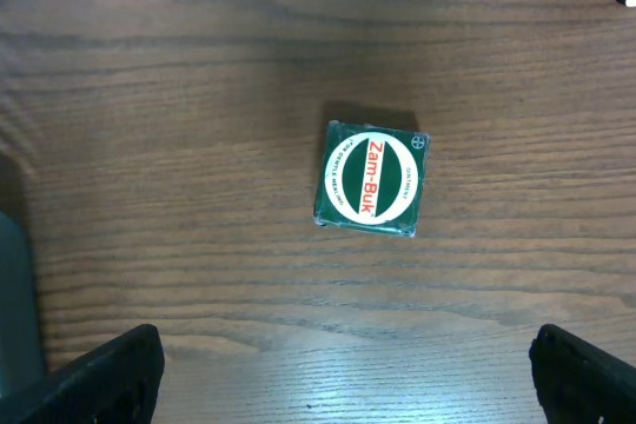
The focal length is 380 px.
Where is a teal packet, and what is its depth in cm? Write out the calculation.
Position in the image: (370, 189)
Edge pixels: (364, 230), (378, 127)
Size in pixels = √((378 - 364)² + (230 - 127)²) = 104 px
Actual size ≈ 6.2 cm
Distance = focal length × actual size / size in pixels = 380 × 6.2 / 104 = 22.7 cm
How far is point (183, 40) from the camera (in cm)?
26.5
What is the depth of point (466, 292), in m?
0.251
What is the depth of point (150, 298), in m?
0.262
